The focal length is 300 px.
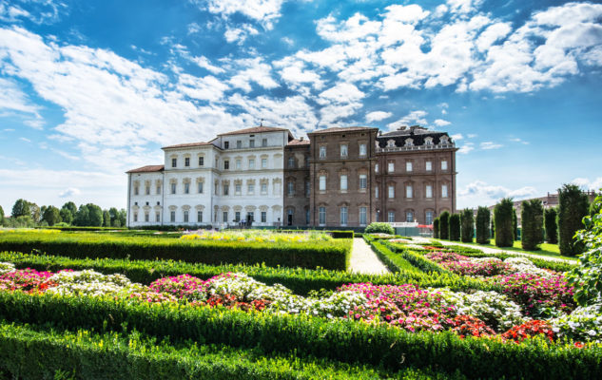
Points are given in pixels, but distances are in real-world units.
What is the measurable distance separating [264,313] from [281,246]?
195 inches

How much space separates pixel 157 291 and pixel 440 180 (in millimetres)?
39039

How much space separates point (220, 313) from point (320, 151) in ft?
110

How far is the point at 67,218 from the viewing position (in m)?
64.2

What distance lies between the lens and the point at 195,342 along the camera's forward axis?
310cm

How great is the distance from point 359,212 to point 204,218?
19.2 m

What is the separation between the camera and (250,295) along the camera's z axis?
457 centimetres

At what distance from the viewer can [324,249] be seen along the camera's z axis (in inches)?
322

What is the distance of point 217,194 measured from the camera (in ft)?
132

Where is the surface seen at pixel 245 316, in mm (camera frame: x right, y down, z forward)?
(-620, 1428, 3400)

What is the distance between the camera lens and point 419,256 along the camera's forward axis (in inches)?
352

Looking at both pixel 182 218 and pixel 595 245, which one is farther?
pixel 182 218

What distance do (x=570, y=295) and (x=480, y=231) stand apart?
1909 cm

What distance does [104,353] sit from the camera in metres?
2.93

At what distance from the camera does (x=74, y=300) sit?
12.8 feet

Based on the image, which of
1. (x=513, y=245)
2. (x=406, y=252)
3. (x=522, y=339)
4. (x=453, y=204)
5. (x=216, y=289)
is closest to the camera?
(x=522, y=339)

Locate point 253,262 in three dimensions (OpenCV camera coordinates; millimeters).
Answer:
(-1322, 2023, 8406)

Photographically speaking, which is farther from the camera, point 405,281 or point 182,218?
point 182,218

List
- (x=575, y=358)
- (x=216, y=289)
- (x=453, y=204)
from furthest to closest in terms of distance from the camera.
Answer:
1. (x=453, y=204)
2. (x=216, y=289)
3. (x=575, y=358)

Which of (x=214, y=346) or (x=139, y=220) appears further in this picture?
(x=139, y=220)

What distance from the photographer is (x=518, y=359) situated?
8.91 ft

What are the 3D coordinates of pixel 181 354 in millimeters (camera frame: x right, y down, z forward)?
(-1119, 1541, 2824)

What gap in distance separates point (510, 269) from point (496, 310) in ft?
13.3
